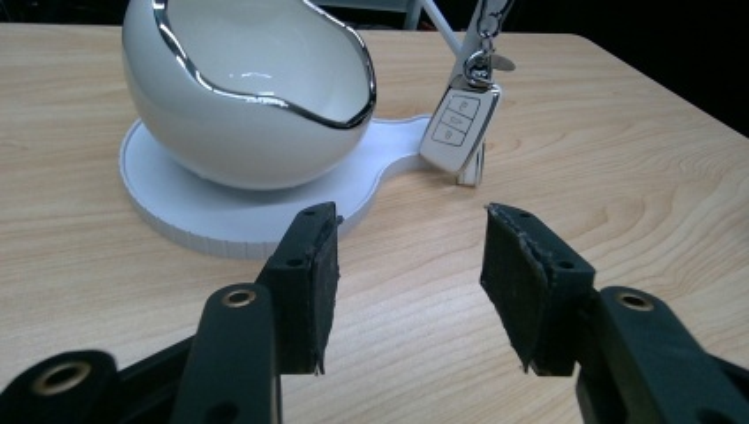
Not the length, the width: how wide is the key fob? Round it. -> About 4 cm.
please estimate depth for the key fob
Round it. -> About 27 cm.
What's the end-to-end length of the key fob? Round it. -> About 6 cm.
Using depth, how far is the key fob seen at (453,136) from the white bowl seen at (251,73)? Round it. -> About 14 cm.
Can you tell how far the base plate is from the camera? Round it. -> About 22 cm.
